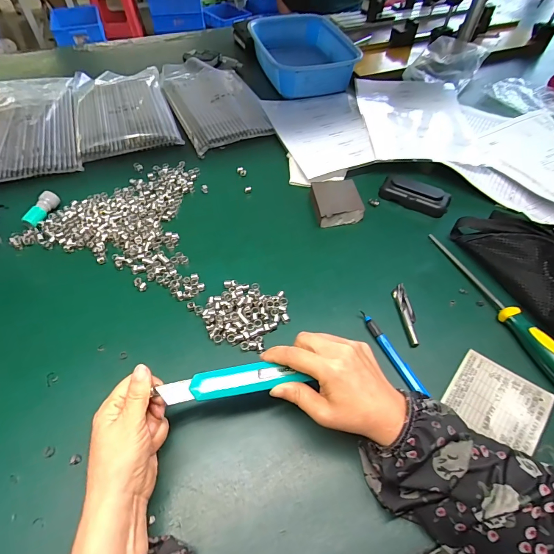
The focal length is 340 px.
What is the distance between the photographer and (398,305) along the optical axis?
1.418 ft

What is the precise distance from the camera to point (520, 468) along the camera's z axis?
0.273m

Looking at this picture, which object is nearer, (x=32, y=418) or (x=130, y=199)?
(x=32, y=418)

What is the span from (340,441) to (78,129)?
2.325 ft

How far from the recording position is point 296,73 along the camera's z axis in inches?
28.24

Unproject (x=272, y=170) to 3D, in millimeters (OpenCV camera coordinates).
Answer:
(-7, -192, 610)

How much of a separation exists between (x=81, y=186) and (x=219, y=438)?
0.474 metres

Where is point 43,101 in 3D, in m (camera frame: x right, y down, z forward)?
(-0.480, -0.361, 0.694)

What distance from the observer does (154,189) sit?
1.840 feet

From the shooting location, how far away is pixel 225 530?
29.4cm

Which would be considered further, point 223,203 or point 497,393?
point 223,203

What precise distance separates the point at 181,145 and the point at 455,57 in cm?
74.6

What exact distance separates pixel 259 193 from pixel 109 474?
446 millimetres

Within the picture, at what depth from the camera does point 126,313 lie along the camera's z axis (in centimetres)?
42.4

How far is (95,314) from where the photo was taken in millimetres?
422

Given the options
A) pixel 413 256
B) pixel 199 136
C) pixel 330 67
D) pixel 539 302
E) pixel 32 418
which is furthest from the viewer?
pixel 330 67

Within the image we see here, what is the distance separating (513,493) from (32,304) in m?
0.537

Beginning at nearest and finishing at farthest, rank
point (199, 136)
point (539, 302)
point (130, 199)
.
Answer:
point (539, 302), point (130, 199), point (199, 136)

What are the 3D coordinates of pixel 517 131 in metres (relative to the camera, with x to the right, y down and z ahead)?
(0.470, -0.285, 0.659)

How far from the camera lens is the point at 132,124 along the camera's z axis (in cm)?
66.8

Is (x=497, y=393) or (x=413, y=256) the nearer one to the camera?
(x=497, y=393)

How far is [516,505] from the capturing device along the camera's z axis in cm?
25.3

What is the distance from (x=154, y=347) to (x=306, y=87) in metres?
0.658
